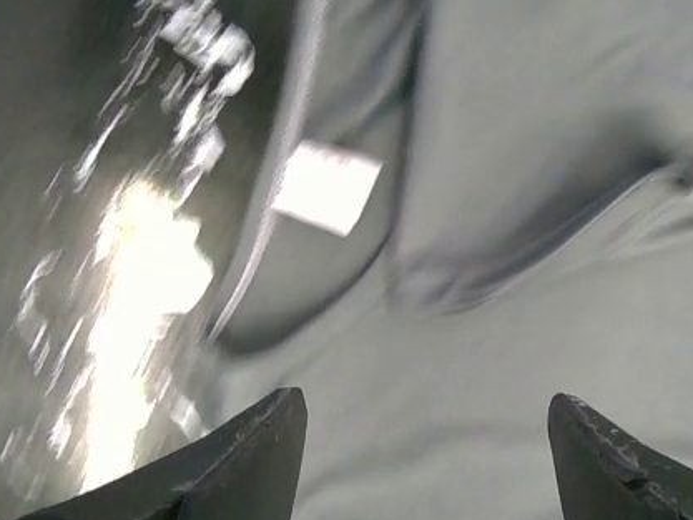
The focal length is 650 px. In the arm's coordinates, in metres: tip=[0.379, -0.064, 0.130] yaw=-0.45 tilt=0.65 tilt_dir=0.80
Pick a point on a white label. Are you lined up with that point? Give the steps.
White label: pixel (329, 181)
Spot straight below the gripper: (360, 297)
Offset right in the image ~ -0.011 m
Offset up in the image ~ 0.046 m
Image right, in the arm's axes = (cos(yaw), sin(yaw)) = (cos(-0.45), sin(-0.45)) = (0.900, -0.435)
Image up, in the arm's axes = (-sin(yaw), cos(yaw)) = (0.435, 0.900)
Move = offset right * image right + offset up * image up = -0.011 * (0.900, -0.435) + 0.046 * (0.435, 0.900) = (0.010, 0.046) m
Target = tip + move = (0.379, -0.064) + (0.010, 0.046) = (0.389, -0.018) m
Length of the move = sqrt(0.010**2 + 0.046**2) = 0.047 m
Lined up (within 0.02 m)? 0.047 >= 0.02, so no
